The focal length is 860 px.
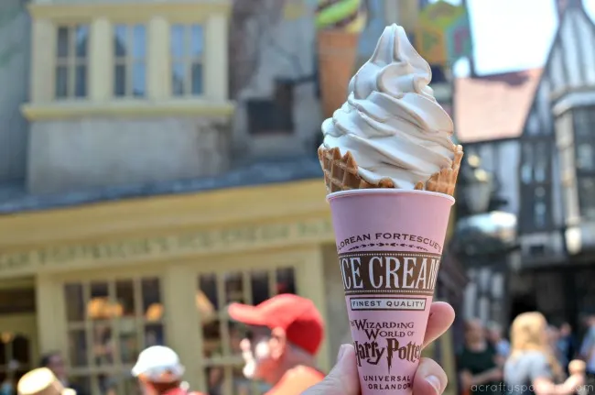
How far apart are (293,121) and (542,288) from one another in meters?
20.8

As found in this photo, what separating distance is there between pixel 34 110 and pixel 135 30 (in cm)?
143

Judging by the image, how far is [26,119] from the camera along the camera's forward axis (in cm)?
989

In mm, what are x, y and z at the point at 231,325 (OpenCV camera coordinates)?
(-670, 1293, 8664)

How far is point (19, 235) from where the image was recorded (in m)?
8.62

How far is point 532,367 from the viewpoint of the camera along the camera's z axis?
19.8 feet

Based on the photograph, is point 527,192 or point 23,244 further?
point 527,192

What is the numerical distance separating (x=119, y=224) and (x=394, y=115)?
265 inches

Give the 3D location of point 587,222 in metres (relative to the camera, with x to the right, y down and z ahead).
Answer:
(9.33, 0.80, 27.66)

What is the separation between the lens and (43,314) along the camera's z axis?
8750 millimetres

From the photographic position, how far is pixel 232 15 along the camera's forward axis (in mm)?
10148

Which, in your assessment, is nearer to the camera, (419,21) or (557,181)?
(419,21)

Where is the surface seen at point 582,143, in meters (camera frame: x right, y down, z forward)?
(9.41, -1.78, 28.34)

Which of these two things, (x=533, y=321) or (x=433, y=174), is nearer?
(x=433, y=174)

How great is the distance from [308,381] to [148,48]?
679cm

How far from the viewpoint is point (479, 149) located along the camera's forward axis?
29.7 metres

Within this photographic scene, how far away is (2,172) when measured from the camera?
32.7ft

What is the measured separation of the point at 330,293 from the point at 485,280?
16.0m

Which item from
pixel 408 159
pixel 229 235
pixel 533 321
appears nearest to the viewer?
pixel 408 159

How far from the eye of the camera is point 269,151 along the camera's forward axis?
9.84 meters

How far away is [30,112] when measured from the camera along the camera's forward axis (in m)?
9.40

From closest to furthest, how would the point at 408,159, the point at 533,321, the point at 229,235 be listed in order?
1. the point at 408,159
2. the point at 533,321
3. the point at 229,235

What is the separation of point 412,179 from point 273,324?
6.88 feet
